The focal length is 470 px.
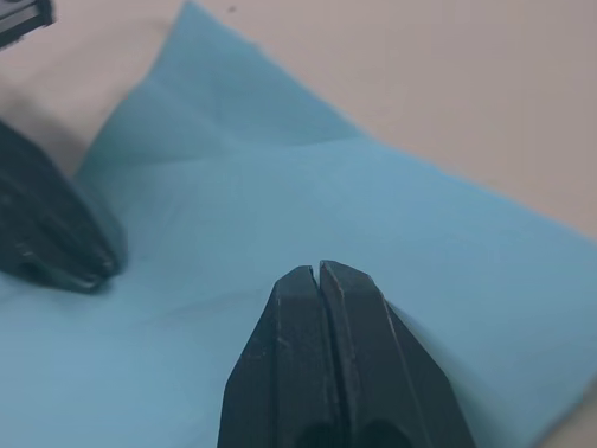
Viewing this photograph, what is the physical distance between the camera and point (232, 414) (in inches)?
2.36

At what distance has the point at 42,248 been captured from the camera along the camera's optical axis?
0.110 meters

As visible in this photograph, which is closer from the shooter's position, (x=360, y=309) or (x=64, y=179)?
(x=360, y=309)

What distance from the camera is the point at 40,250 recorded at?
0.360 ft

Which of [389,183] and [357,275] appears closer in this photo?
[357,275]

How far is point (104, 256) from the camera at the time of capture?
0.116 meters

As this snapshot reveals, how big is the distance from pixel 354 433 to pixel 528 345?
1.70 inches

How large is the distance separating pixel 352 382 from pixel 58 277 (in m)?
0.086

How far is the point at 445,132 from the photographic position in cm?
12.1

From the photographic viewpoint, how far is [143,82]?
165 millimetres

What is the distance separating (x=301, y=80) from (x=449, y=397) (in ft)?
0.359

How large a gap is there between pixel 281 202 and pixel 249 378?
6.3 cm

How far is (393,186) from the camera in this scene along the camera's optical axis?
0.375ft

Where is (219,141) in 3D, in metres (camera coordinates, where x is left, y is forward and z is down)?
(0.024, 0.139, -0.025)

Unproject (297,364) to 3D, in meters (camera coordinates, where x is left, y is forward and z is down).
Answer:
(0.000, 0.064, 0.020)

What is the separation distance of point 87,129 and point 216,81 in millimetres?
51

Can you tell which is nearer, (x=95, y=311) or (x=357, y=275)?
(x=357, y=275)

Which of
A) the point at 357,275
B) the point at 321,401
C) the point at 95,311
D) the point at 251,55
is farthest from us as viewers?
the point at 251,55

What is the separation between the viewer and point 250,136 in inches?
5.40

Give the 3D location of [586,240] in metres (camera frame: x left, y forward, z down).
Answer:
(-0.058, 0.095, 0.003)

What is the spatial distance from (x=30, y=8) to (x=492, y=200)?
148 millimetres

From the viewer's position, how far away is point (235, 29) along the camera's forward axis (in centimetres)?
17.2

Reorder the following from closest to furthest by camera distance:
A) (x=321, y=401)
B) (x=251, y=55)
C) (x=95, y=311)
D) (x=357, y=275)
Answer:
(x=321, y=401), (x=357, y=275), (x=95, y=311), (x=251, y=55)
